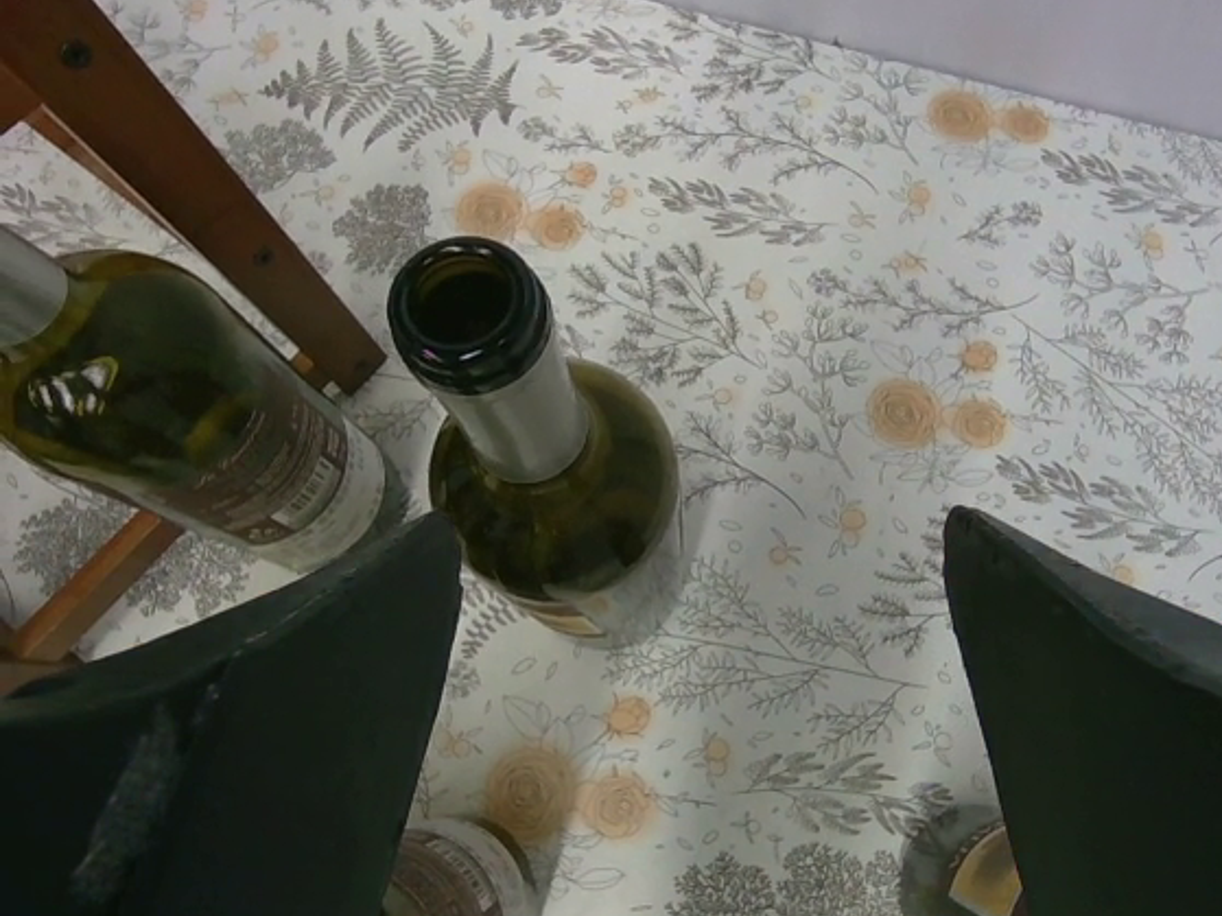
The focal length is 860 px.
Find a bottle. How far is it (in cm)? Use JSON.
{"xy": [143, 392], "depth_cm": 24.5}
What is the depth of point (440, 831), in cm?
32.1
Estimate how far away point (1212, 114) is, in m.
0.510
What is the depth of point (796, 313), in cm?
47.8
